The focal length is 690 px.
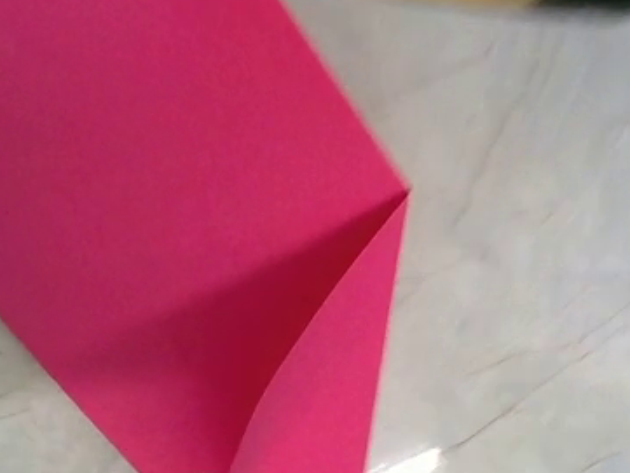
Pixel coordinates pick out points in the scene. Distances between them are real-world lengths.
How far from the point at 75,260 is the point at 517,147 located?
13.5cm

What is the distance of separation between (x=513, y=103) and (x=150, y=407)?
0.460 ft

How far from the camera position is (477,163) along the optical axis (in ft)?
0.684

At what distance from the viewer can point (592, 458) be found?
222 mm

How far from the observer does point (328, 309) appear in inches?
7.28

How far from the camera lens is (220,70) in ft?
0.573

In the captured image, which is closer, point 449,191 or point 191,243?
point 191,243

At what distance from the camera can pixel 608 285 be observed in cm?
22.8

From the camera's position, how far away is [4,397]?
0.150 meters

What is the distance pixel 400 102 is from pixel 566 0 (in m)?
0.082

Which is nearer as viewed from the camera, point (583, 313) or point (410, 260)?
point (410, 260)

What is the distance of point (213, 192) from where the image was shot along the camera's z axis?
173mm

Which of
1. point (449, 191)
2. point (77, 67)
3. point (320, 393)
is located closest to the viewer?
point (77, 67)

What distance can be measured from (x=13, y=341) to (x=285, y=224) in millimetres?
73

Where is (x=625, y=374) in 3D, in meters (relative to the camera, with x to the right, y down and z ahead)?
(0.102, 0.046, 0.230)

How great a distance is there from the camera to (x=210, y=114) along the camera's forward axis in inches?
6.81

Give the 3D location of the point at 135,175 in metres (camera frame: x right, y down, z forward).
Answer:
(-0.044, -0.015, 0.165)
